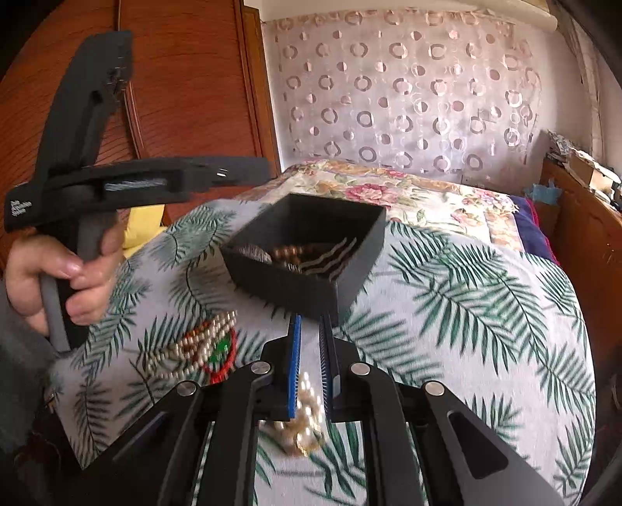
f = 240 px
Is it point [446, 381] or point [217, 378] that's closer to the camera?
Point [446, 381]
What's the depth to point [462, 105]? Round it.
About 125 cm
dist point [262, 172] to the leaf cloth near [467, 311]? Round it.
About 21 cm
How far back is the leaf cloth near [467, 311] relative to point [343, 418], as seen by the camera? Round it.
About 12 cm
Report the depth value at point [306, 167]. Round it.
About 133 cm
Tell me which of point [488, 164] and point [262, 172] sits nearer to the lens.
Point [262, 172]
